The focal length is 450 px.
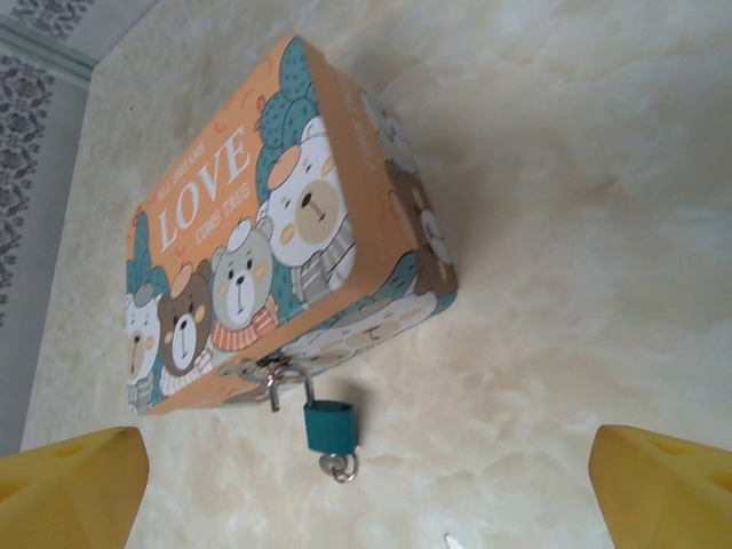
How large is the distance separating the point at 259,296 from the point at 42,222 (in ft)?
2.304

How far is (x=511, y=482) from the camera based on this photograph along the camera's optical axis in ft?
0.569

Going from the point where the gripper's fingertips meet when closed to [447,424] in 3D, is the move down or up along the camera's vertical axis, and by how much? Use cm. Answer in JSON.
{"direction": "down", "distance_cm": 2.8}

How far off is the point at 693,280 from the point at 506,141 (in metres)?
0.094

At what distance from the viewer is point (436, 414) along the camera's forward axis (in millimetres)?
200

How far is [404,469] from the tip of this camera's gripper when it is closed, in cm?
12.5

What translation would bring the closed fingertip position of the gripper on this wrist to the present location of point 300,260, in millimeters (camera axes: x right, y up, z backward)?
(-25, 42, -73)

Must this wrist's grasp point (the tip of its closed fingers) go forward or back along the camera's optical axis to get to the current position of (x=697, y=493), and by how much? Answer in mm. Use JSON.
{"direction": "back", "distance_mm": 28}

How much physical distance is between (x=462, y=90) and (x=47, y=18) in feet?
2.416

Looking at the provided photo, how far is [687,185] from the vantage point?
0.499ft

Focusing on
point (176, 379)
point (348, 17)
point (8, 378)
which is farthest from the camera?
point (8, 378)

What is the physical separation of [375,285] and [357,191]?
0.116 feet

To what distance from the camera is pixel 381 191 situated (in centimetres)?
18.2

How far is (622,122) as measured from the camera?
169 millimetres

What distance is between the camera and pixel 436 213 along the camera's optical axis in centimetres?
21.9

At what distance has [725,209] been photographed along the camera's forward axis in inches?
5.67

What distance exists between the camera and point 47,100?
2.347 ft

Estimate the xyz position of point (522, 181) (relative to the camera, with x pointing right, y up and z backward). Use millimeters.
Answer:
(67, 42, -193)

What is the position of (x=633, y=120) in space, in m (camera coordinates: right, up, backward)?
(0.100, 0.060, -0.167)

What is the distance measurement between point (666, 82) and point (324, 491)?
0.237 m

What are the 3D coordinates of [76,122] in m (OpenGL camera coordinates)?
(-0.483, 0.260, -0.741)

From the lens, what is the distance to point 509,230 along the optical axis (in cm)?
19.3

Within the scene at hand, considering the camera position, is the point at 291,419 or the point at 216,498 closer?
the point at 291,419

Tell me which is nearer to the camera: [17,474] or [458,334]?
[17,474]

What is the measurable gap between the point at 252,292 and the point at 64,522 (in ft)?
0.386

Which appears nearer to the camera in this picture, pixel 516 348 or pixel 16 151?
pixel 516 348

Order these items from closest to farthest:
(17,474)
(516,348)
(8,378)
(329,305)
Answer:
(17,474), (329,305), (516,348), (8,378)
